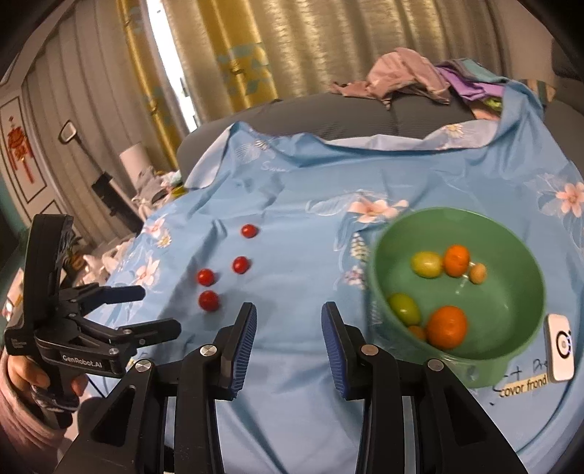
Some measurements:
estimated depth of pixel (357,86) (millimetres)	568
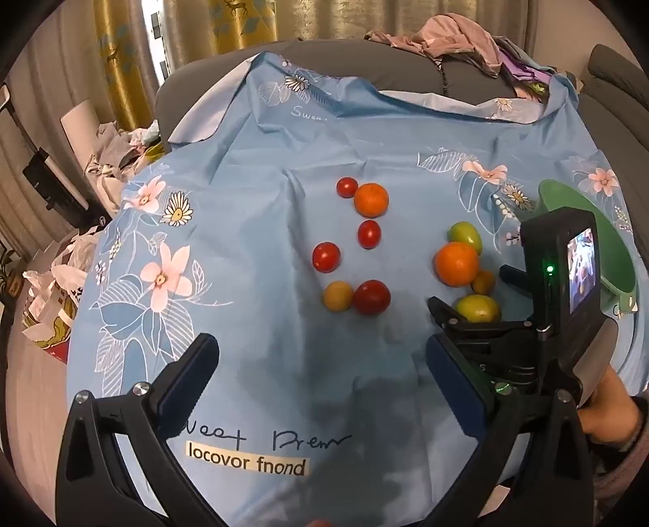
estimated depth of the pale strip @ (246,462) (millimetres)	134
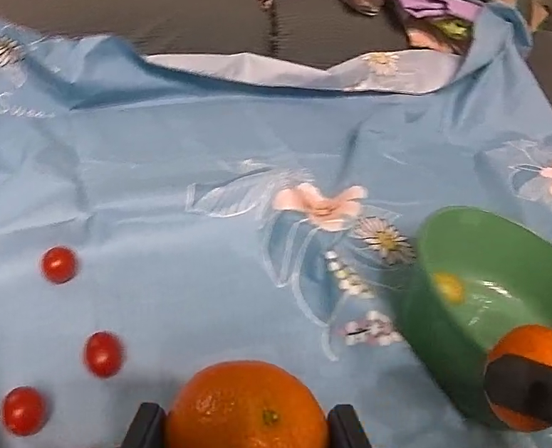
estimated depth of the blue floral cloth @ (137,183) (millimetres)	388
